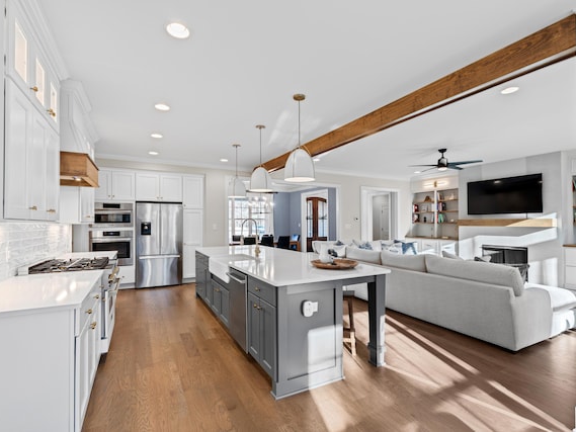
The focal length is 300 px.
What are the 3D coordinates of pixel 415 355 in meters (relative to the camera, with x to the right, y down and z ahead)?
(1.23, 1.34, 2.88)

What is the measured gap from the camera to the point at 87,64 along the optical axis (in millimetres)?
2478

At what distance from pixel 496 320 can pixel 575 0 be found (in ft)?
8.67

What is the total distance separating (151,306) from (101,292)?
2.14m

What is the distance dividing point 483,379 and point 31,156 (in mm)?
3712

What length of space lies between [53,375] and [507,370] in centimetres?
333

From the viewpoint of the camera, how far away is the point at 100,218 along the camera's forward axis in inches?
212

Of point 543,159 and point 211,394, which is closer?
point 211,394

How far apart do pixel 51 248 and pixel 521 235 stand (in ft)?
26.5

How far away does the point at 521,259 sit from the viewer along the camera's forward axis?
620 cm

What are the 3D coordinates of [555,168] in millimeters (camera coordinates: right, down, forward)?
(5130, -914, 5781)

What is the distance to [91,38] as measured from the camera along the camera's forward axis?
214cm

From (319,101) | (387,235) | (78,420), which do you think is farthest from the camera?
(387,235)

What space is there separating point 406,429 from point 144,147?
5.17m

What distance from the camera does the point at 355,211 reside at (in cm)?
783

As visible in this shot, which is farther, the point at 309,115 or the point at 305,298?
the point at 309,115

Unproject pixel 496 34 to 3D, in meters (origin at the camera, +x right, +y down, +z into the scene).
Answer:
(1.48, -1.29, 2.13)

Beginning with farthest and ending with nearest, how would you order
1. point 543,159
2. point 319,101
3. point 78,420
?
1. point 543,159
2. point 319,101
3. point 78,420

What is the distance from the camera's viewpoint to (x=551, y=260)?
5792mm

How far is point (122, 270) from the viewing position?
5.53 metres

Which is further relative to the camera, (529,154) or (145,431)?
(529,154)

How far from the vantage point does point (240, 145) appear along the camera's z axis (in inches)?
197

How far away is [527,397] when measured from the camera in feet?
7.29
